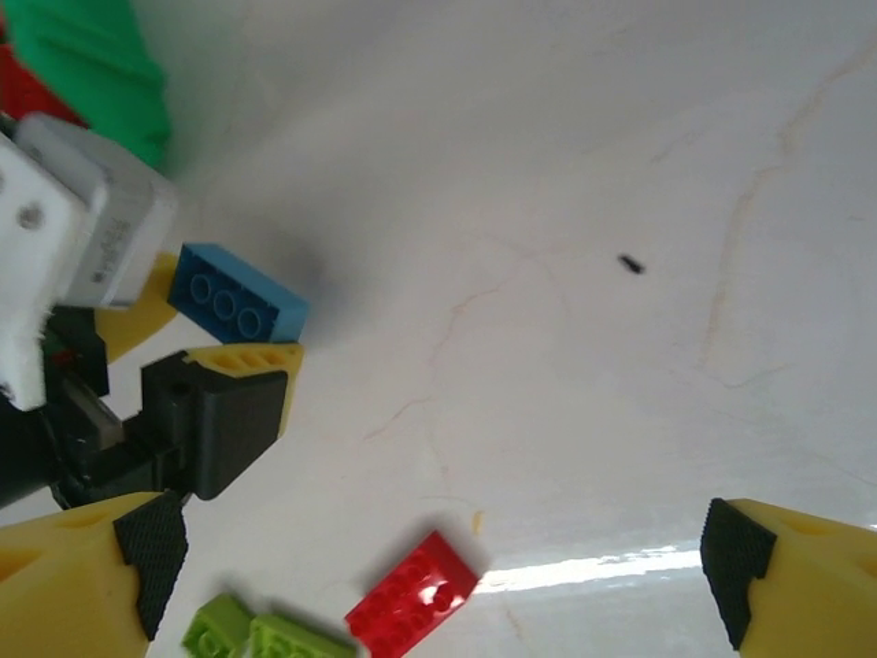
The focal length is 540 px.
Operator: how far left or right do the fingers have to go to be in line with the lime green lego seen at (217, 634)
A rough figure will do.
Robot: 125 mm to the left.
Operator: In its own camera frame, must the tool tip rise or drop to point straight at the lime green lego seen at (217, 634)?
Robot: Down.
Operator: How much left-right adjustment before the fingers are lined up with the blue brick seen at (217, 291)? A rough figure will do.
Robot: 97 mm to the left.
